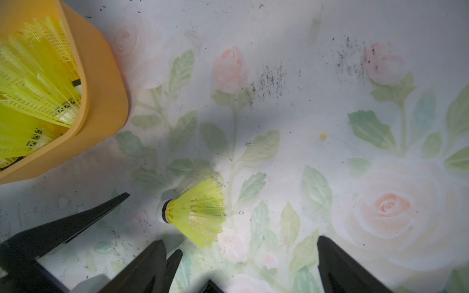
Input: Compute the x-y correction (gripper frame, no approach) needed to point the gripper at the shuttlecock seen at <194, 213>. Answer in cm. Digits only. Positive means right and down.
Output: [-5.2, 6.3]
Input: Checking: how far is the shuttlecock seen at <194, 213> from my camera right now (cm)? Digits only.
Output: 19.9
